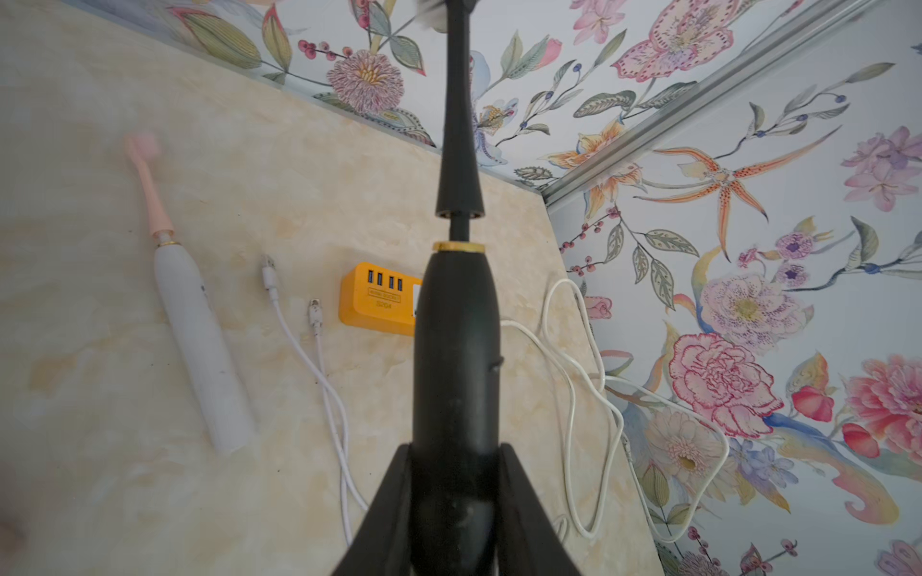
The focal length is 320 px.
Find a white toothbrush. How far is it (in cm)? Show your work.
Location: (222, 401)
Edge pixels: (129, 135), (239, 447)
Size in the image = √((239 - 129)² + (447 - 135)²) = 331 px
True size ≈ 22.4 cm
Depth = focal length · true size / size in the image = 320 · 22.4 / 331 = 21.7 cm
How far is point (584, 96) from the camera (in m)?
0.505
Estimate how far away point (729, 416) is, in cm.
51.6
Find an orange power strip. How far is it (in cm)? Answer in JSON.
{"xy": [379, 293], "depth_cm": 29.9}
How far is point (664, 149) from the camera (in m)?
0.600
